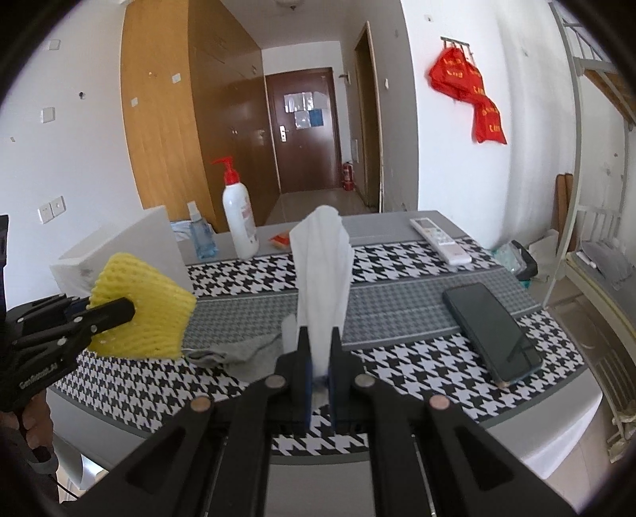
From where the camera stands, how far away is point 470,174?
1193 mm

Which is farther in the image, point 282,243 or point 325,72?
point 325,72

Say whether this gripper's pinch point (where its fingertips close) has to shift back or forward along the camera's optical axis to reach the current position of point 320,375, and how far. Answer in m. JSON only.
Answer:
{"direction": "back", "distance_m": 0.028}

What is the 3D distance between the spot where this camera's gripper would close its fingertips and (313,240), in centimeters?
5.7

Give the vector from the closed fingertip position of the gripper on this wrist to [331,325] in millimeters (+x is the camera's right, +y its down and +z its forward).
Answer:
(5, -12, -22)

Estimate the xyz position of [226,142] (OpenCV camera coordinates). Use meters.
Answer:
(-0.716, -0.998, 1.617)

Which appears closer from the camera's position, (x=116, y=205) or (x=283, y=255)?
(x=283, y=255)

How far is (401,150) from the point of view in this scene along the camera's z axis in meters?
1.414

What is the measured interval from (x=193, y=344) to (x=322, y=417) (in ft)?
0.637

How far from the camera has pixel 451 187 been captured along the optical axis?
1246mm

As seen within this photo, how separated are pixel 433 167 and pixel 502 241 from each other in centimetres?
85.4

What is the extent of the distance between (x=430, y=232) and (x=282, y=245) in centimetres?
29.2

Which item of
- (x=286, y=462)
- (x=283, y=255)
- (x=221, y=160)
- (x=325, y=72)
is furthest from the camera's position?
(x=325, y=72)

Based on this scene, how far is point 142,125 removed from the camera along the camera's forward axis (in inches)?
41.75

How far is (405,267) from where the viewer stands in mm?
381

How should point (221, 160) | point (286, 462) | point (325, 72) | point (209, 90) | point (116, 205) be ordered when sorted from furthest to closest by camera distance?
point (325, 72) > point (209, 90) > point (116, 205) > point (221, 160) > point (286, 462)

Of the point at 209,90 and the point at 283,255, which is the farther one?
the point at 209,90

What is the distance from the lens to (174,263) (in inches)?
13.12

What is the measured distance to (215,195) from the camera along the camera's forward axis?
1.463m

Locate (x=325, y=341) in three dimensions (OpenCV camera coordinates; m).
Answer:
(0.003, 0.030, 0.103)

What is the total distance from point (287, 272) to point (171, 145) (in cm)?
140.4

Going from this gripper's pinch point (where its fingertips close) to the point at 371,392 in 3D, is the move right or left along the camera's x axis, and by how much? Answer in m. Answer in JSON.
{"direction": "right", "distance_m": 0.017}

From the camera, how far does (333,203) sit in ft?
10.165

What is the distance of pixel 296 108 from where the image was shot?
3.088m

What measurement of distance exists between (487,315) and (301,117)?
3807mm

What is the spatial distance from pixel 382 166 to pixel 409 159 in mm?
670

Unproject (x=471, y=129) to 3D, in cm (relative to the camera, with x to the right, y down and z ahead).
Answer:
(89.7, -82.9, 103.8)
